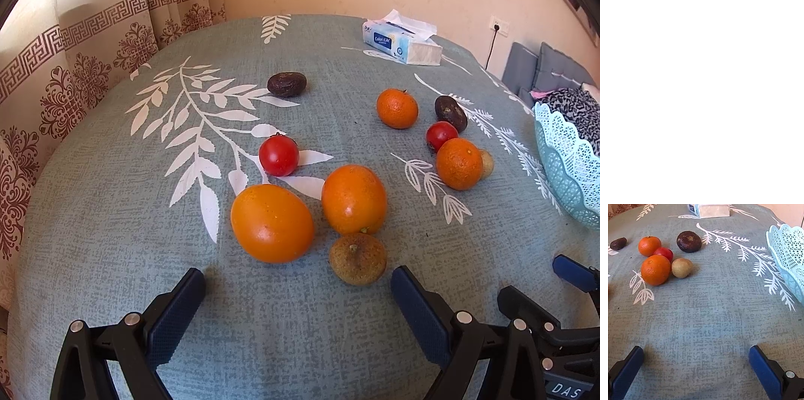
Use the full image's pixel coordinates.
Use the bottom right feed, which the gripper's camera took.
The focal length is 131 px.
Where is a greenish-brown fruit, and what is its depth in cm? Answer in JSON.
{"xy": [682, 268], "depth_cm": 14.9}
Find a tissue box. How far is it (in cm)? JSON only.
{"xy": [709, 207], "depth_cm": 25.8}
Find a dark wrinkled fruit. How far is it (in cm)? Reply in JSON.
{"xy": [689, 241], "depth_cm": 18.2}
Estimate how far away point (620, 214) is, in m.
0.404
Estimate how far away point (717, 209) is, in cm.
26.7
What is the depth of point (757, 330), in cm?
11.8
